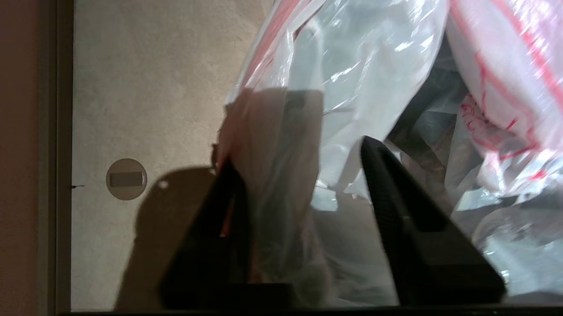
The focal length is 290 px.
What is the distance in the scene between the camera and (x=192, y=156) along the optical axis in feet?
1.343

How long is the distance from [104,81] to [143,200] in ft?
0.604

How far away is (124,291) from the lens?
1.351ft

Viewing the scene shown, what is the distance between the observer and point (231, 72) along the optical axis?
1.330 ft

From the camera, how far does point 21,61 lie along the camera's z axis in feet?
1.154

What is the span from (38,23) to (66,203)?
24.7 centimetres

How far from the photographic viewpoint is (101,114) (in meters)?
0.416

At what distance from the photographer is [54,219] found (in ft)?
1.297

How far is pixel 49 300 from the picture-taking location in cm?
39.1

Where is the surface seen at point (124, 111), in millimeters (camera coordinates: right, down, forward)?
(-227, -73, 414)

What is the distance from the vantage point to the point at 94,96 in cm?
41.7

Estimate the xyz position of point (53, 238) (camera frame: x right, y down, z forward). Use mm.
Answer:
(-315, 107, 393)

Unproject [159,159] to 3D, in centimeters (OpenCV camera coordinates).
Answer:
(-17.4, -0.3, 41.2)

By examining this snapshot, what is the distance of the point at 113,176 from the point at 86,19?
0.235 meters

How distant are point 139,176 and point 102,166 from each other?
0.058 metres

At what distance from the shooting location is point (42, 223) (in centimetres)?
37.9

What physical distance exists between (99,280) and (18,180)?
174 millimetres

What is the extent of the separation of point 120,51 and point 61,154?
171mm
